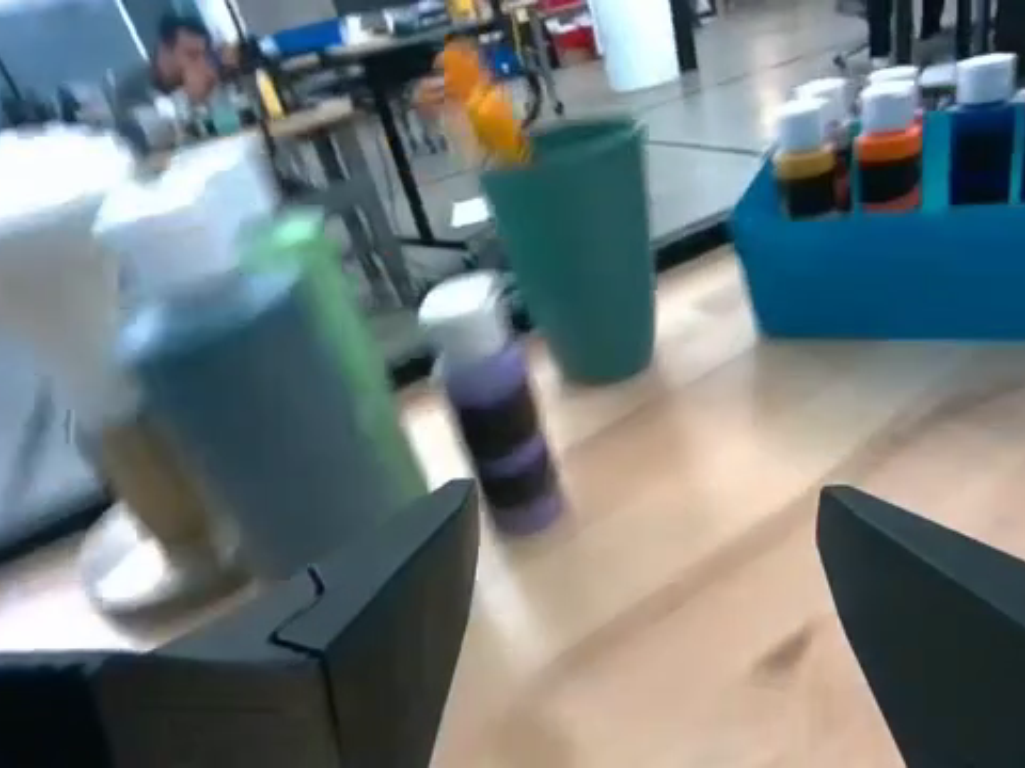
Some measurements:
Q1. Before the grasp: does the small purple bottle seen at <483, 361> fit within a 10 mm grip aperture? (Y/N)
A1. N

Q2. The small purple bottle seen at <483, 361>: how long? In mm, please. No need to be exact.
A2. 105 mm

